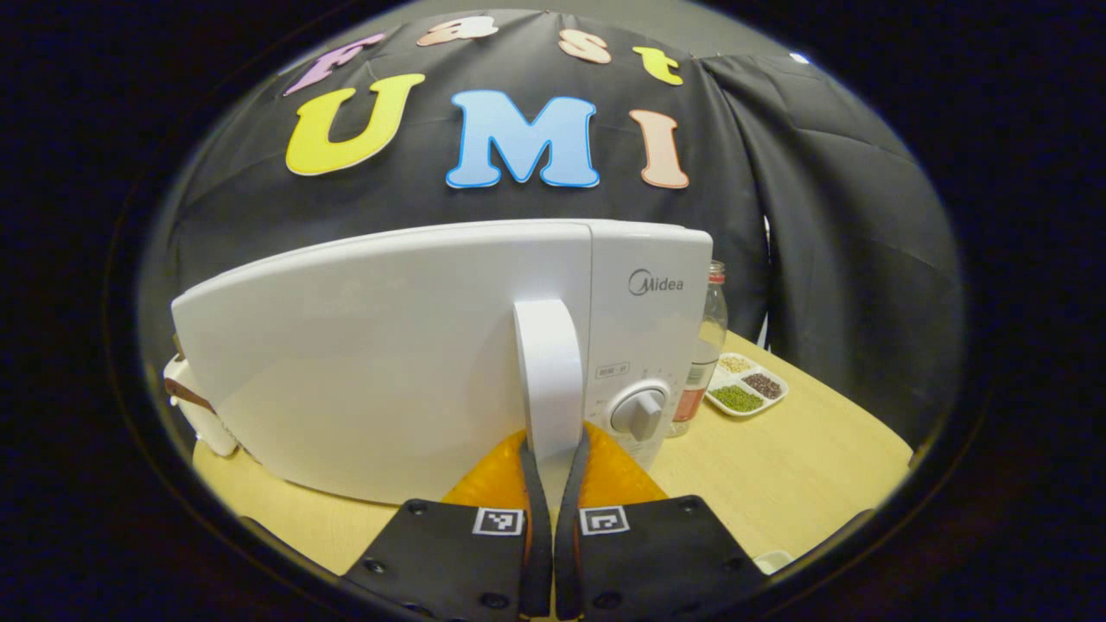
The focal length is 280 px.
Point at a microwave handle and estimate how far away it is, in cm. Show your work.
Location: (546, 371)
Edge pixels: (523, 387), (583, 380)
Size in the image = sqrt((583 - 523)^2 + (387 - 380)^2) = 60 px
Physical size: about 2.2 cm
Distance = focal length * physical size / size in the image = 280 * 2.2 / 60 = 10.3 cm
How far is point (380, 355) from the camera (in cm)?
10.7
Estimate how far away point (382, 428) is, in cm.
11.8
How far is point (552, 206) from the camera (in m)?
0.611
